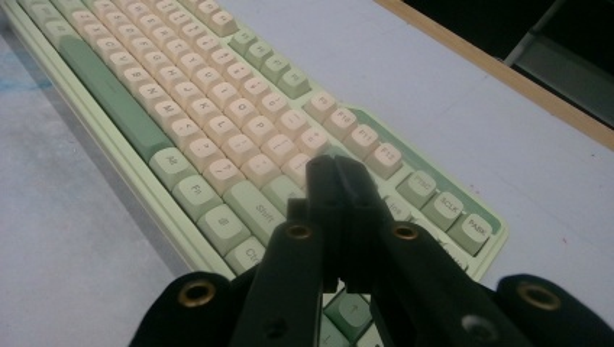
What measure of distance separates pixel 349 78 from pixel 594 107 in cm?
153.4

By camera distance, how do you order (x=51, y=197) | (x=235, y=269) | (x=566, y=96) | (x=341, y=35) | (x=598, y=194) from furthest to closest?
1. (x=566, y=96)
2. (x=341, y=35)
3. (x=598, y=194)
4. (x=51, y=197)
5. (x=235, y=269)

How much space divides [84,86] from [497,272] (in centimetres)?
29.7

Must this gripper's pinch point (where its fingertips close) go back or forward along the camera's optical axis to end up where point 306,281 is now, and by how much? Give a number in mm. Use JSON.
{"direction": "back", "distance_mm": 54}

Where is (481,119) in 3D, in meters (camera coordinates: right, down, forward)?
(0.172, -0.053, 0.308)

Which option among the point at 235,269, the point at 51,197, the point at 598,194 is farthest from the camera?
the point at 598,194

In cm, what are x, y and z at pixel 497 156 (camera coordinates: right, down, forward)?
(17.1, -1.5, 28.0)

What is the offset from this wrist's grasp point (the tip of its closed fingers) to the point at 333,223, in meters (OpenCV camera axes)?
(-0.002, 0.006, -0.034)

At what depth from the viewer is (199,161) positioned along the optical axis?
175 mm

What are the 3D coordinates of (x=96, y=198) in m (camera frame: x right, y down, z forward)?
(-0.120, 0.015, 0.178)

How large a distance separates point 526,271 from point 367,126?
0.148 metres

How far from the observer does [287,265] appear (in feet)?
0.203

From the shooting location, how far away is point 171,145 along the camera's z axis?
181mm

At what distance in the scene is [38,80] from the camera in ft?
0.725

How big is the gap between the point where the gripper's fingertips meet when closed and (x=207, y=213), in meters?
0.074

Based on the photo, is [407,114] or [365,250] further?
[407,114]

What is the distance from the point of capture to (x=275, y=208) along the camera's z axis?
16.5cm

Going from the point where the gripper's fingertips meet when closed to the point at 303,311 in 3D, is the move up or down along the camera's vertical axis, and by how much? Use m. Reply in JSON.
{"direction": "down", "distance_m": 0.016}

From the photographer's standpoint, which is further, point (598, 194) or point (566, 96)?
point (566, 96)

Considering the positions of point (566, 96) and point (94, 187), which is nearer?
point (94, 187)

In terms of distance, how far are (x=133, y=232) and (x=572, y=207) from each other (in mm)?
329

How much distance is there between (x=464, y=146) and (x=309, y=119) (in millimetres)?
153

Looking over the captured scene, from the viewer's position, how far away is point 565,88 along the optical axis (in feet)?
4.361

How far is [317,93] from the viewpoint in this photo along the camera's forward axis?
0.710 ft

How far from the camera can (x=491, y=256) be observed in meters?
0.178

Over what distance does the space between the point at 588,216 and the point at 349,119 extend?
0.224 m

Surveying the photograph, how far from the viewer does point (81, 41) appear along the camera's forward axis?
0.214 meters
